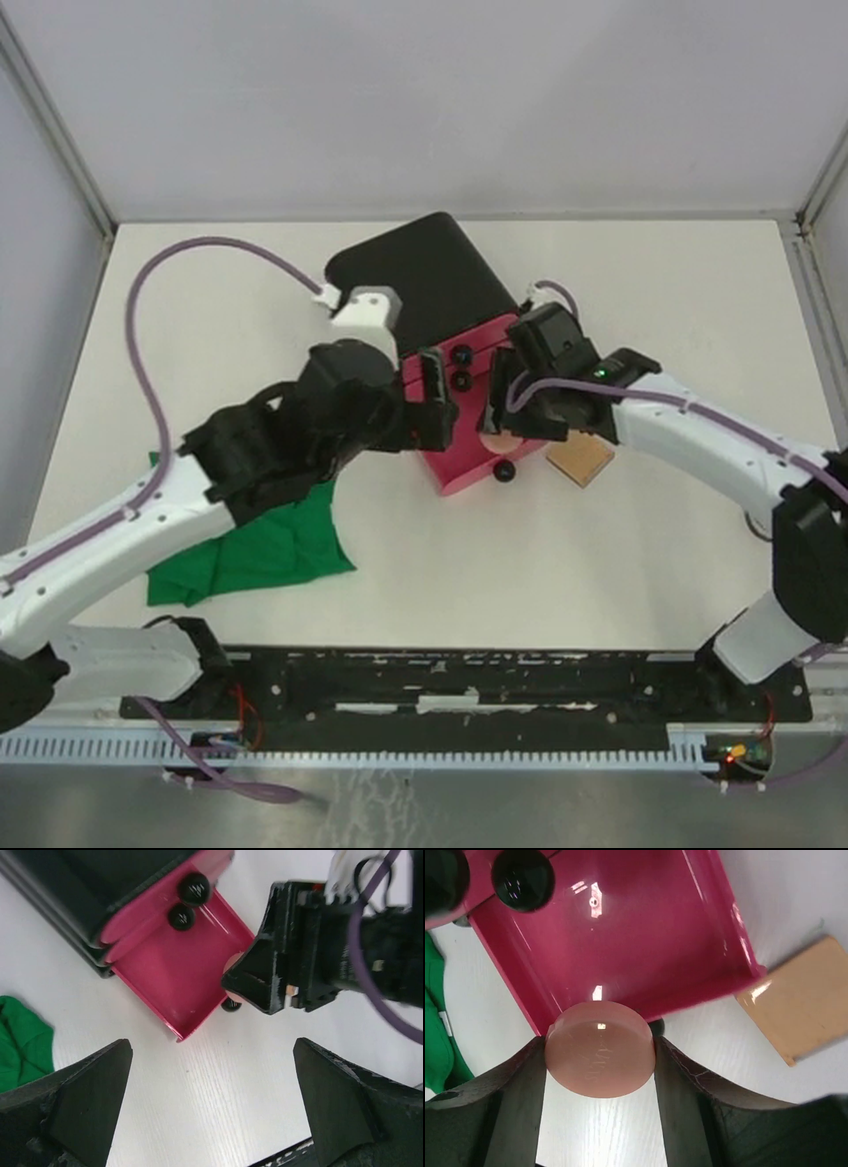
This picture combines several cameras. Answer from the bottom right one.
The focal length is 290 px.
State the distance between the gripper fingertips and the pink round puff at (600, 1048). Answer: 16 mm
